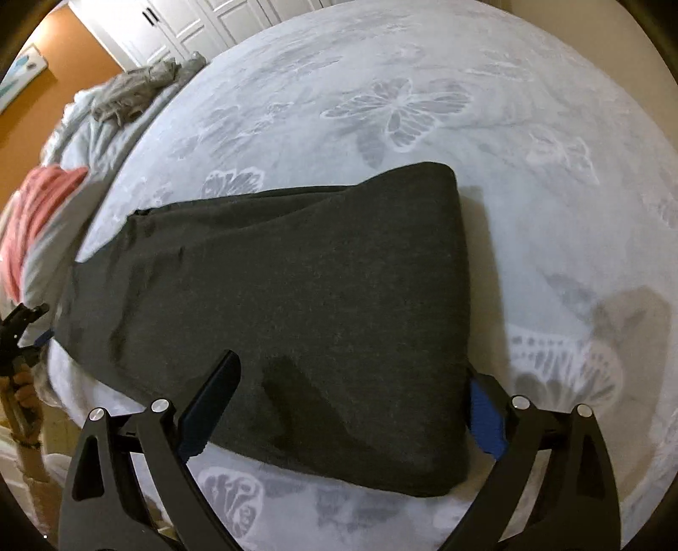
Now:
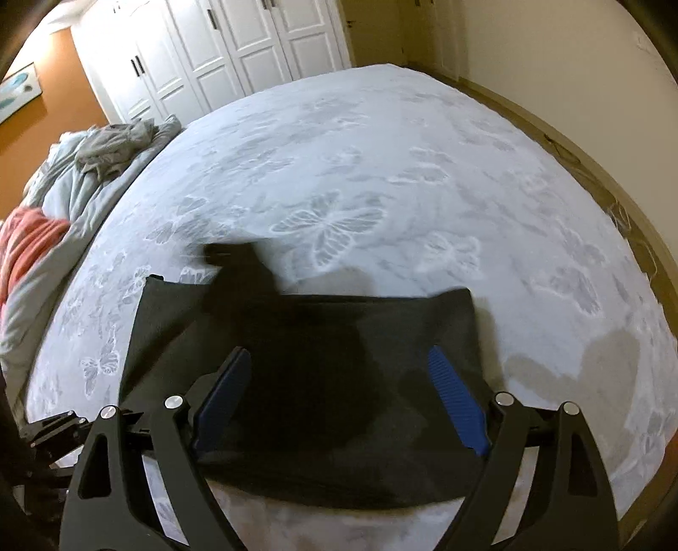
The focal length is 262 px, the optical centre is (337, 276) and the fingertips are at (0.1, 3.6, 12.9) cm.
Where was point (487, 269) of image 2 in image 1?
[602, 175]
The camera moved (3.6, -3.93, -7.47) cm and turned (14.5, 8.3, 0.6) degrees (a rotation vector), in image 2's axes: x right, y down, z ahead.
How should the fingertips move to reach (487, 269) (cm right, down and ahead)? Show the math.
In image 1: (602, 175)
Lens distortion: too large to triangulate
Depth by eye: about 22.3 cm
Right of the camera: about 14.6 cm
Down from the camera: about -0.6 cm
Offset = (right, down, depth) - fingertips = (14.6, -0.6, 22.3) - (0.1, 3.6, 12.9) = (14.5, -4.2, 9.4) cm
Between the fingers? no
